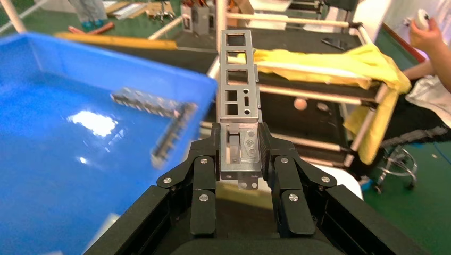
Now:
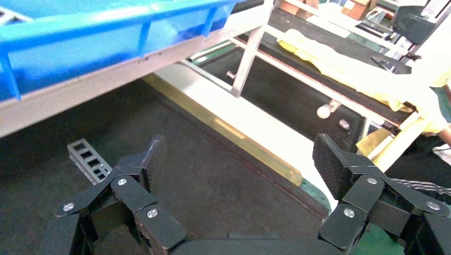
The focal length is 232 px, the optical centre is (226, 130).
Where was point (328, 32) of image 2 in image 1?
[273, 30]
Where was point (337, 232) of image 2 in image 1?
on the gripper
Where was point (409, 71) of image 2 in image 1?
[358, 41]
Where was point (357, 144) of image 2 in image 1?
[344, 124]
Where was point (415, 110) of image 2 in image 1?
[382, 82]
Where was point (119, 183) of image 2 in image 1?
on the gripper
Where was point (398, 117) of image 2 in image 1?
[371, 93]
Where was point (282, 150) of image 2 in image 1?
hidden
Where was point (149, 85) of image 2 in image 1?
hidden
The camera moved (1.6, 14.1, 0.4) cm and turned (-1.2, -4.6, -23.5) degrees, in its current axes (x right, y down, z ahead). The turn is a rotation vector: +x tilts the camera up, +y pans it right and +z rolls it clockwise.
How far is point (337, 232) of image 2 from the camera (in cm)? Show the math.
Match in image 1: it moves with the camera, so can't triangulate
Estimated depth ≈ 7.6 cm
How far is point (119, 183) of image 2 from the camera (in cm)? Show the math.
Match in image 1: it moves with the camera, so can't triangulate
Estimated depth ≈ 10.5 cm
